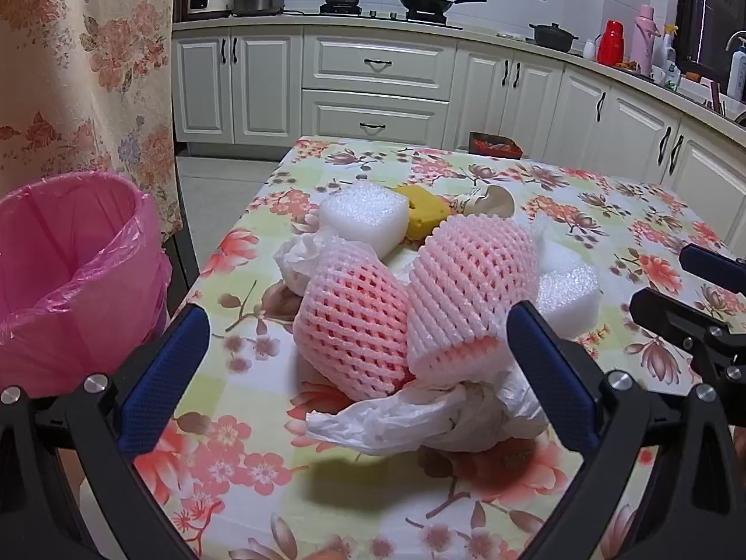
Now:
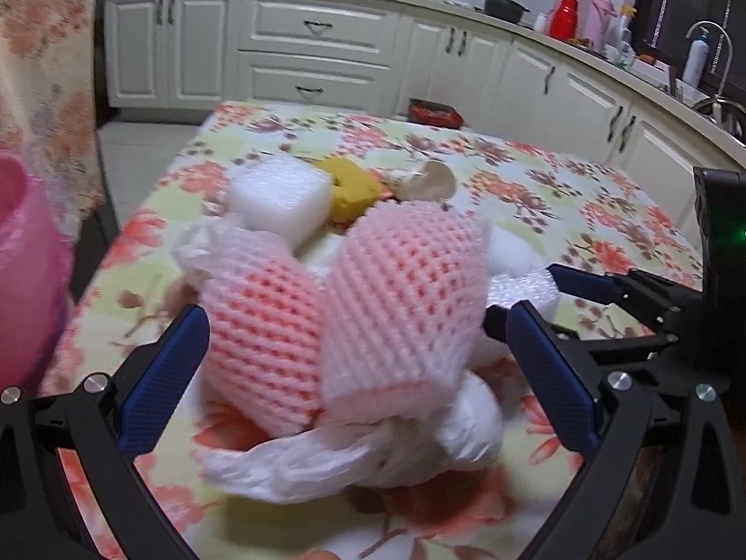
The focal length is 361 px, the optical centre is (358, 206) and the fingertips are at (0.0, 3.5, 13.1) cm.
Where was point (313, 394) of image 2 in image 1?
[398, 366]
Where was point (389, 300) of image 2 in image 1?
[463, 281]
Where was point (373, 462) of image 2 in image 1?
[448, 417]
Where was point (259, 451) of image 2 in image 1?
[354, 409]
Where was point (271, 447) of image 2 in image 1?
[364, 406]
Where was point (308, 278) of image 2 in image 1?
[393, 278]
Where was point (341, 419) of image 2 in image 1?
[422, 381]
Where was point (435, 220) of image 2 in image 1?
[496, 225]
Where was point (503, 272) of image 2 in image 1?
[554, 270]
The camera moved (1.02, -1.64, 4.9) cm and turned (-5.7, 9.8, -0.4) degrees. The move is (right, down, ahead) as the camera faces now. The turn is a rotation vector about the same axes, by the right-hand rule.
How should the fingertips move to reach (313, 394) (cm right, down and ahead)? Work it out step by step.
In image 1: (398, 366)
Lens distortion: too large to triangulate
Depth ~ 15.2 cm
Right of the camera ~ -2.1 cm
Down from the camera ~ 8.8 cm
From the fingertips = (right, down, depth) - fingertips = (-2.1, 8.8, 15.2) - (0.0, 3.5, 13.1) = (-2.1, 5.3, 2.1) cm
Between the fingers? no
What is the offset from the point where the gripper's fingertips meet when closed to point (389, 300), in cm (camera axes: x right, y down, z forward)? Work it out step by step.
In image 1: (463, 281)
Lens distortion: small
Without the rotation = (463, 281) rotated by (5.7, -9.8, 0.4) degrees = (397, 243)
Disparity in y = 243 - 300 = -57 px
Pixels from centre = 243 - 206 = 37 px
Depth = (focal length * move down - pixels from centre * move ahead) / disparity = (361 * (-1.64) - 37 * 4.9) / (-57) = (-592.04 - 181.3) / (-57) = -773.34 / (-57) = 13.6 cm
Right of the camera ~ 1.2 cm
Down from the camera ~ 3.7 cm
From the fingertips = (right, down, depth) - fingertips = (1.2, 3.7, 13.6) - (0.0, 3.5, 13.1) = (1.2, 0.2, 0.5) cm
Between the fingers? yes
